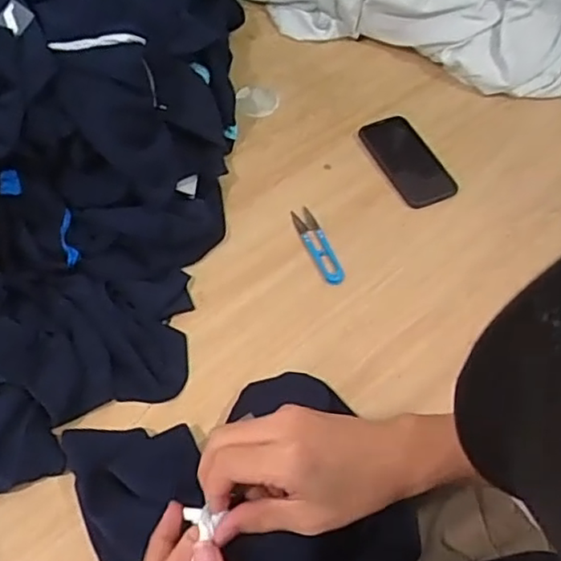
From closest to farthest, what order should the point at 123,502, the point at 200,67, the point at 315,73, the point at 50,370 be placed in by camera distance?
the point at 123,502, the point at 50,370, the point at 200,67, the point at 315,73

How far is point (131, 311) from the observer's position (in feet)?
2.240

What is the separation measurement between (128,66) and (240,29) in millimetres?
381

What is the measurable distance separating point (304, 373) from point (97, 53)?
394 mm

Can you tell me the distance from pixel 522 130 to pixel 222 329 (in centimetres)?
54.2

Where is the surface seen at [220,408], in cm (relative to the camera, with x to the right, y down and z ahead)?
(-6.3, 13.4, 64.9)

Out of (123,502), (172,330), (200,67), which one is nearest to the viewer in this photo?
(123,502)

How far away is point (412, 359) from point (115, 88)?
1.401 ft

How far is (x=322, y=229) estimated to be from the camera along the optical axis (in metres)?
0.788

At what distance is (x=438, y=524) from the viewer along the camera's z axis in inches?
23.60

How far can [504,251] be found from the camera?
2.585 ft

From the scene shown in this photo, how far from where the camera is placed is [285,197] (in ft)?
2.669

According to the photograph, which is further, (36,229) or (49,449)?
(36,229)

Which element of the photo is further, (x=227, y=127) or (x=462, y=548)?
(x=227, y=127)

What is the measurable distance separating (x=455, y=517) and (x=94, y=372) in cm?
39.0

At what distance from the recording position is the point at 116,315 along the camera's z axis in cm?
67.3

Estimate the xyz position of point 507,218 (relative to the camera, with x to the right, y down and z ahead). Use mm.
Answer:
(298, -81, 818)

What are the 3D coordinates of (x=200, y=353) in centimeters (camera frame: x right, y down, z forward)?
(-8.8, 8.0, 68.2)

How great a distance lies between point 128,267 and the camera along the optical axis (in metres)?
0.698

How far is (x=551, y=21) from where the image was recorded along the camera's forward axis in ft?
3.023

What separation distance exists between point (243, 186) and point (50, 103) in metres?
0.269

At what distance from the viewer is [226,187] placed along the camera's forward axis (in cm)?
80.8
